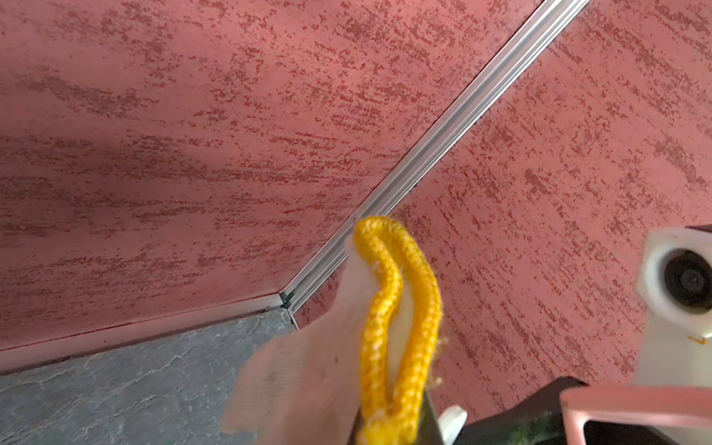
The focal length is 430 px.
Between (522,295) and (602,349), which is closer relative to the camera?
(602,349)

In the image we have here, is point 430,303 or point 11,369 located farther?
point 11,369

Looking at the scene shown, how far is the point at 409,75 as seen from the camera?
1.594 ft

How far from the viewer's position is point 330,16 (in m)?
0.350

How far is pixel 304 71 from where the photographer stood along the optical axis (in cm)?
38.8

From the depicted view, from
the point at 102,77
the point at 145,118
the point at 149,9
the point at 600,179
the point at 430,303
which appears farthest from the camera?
the point at 600,179

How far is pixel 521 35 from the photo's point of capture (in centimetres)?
54.9

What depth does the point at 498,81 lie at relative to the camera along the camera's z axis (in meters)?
0.569

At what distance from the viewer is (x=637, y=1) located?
0.487 meters

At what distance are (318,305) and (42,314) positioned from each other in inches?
16.49

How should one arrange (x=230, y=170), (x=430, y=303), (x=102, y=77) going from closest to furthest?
1. (x=430, y=303)
2. (x=102, y=77)
3. (x=230, y=170)

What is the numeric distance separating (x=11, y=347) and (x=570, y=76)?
0.714 meters

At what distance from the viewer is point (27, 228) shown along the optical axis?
372 mm

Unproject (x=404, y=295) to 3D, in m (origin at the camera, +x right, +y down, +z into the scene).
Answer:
(0.012, 0.016, 0.102)

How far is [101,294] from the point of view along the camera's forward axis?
1.648 feet

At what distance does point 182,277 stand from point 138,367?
106 mm

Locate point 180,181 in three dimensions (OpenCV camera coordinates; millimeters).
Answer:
(-164, -38, 421)

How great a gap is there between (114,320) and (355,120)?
0.371m

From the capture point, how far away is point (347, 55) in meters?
0.400

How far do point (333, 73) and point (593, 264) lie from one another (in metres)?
0.395

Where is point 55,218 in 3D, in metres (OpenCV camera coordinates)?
(-0.245, -0.006, 0.378)

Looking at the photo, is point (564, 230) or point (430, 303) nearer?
point (430, 303)

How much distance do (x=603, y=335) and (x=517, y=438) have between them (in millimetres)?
463
